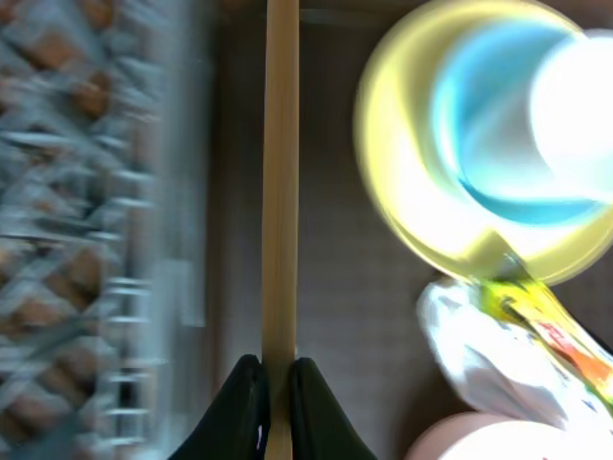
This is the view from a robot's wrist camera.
Q1. If the white cup seen at [576, 138] slid a bit leftward in the camera's view, would the room between it and the gripper become larger or smaller?
A1. smaller

Q2. If a hook dragged the light blue bowl seen at [492, 64] horizontally until it lined up with the picture's centre, would it move left or right?
A2. left

